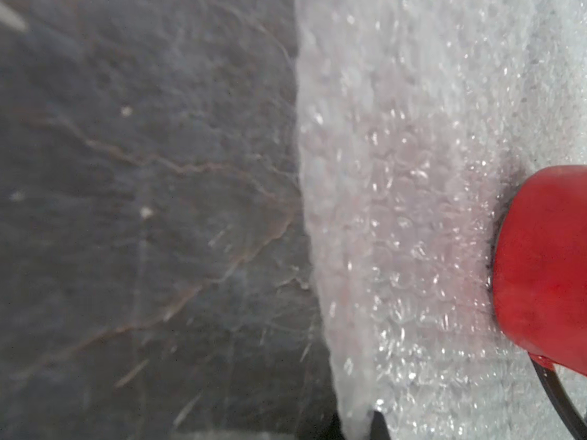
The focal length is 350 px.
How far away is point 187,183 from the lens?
6.7cm

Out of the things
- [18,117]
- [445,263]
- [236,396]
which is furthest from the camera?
[445,263]

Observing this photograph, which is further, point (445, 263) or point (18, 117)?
point (445, 263)

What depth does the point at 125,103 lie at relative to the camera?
0.06 meters

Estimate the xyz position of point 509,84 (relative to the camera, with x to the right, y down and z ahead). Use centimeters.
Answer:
(8.1, -4.7, 12.1)

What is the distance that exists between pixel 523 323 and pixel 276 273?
0.356 feet

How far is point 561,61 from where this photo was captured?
0.15 meters

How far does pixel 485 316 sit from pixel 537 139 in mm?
78

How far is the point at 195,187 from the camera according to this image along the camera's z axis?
0.07 metres

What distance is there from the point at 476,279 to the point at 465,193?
0.111ft

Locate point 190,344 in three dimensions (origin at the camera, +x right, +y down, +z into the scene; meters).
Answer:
(-0.019, 0.022, 0.070)

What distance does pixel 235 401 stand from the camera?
76 mm

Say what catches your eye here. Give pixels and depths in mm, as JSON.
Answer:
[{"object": "sheet", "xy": [432, 146], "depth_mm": 93}]

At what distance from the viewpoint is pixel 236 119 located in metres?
0.07

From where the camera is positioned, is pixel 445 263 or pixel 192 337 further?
pixel 445 263

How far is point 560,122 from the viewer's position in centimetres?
15.7

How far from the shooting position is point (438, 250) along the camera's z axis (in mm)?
103
